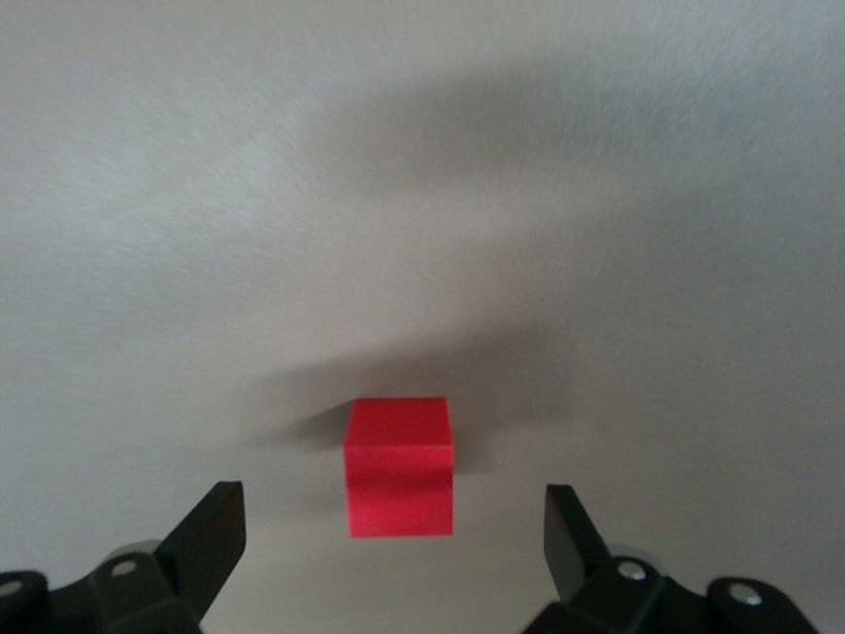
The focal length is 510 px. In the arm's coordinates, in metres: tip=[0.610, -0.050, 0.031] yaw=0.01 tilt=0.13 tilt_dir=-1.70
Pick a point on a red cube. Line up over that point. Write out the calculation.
Red cube: pixel (402, 470)
Where the gripper would land: (394, 516)
Gap right in the image ≈ 0.003 m
Gap up in the image ≈ 0.018 m
Image right, in the arm's axes = (cos(yaw), sin(yaw)) = (cos(0.01), sin(0.01)) = (1.000, 0.010)
Image up, in the arm's axes = (-sin(yaw), cos(yaw)) = (-0.010, 1.000)
Move = gap right × image right + gap up × image up = 0.003 × (1.000, 0.010) + 0.018 × (-0.010, 1.000) = (0.003, 0.018) m
Goal = tip + move = (0.610, -0.050) + (0.003, 0.018) = (0.613, -0.032) m
Distance to move = √(0.003² + 0.018²) = 0.018 m
Lined up already (within 0.02 m)? 0.018 < 0.02, so yes
